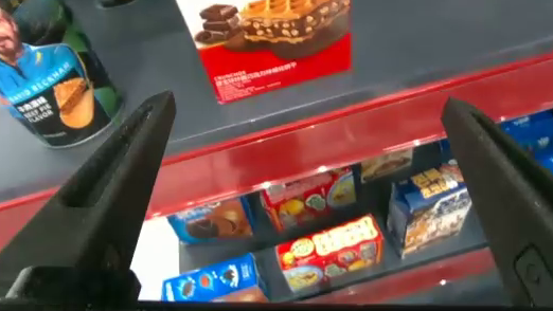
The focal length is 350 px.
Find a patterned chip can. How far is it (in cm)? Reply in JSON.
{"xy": [32, 89], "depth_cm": 20.9}
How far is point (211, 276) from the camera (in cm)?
48.3
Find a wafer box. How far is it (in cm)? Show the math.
Position in the image: (275, 11)
Opposite edges: (183, 16), (350, 16)
Size in the image = 350 − 183 = 167 px
True size ≈ 9.8 cm
Depth = focal length × true size / size in the image = 350 × 9.8 / 167 = 20.5 cm
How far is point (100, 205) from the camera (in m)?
0.079
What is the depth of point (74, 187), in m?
0.083
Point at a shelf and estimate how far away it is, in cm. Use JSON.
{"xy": [450, 16], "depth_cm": 26.1}
